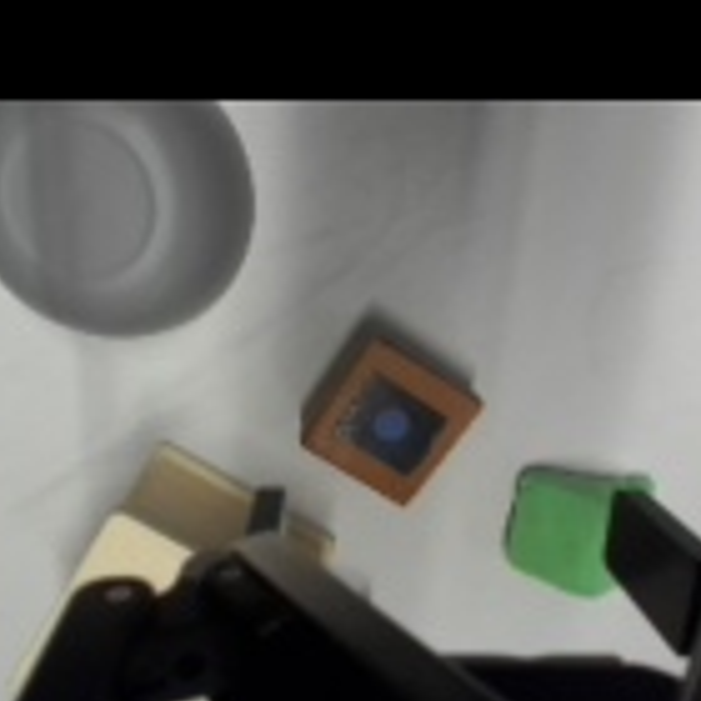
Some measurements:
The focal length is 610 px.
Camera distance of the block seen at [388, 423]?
39.6 centimetres
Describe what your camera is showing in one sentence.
Dark gripper parts reach over a pale surface holding a round grey dish, a brownish-orange square block, a green object and some beige box-like shapes.
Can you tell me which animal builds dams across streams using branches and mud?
Beavers build dams from branches and mud.
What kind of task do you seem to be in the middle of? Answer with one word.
Manipulation
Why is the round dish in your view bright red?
It isn't red; it's grey.
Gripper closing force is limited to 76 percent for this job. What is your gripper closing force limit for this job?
The gripper closing force is limited to 76 percent.
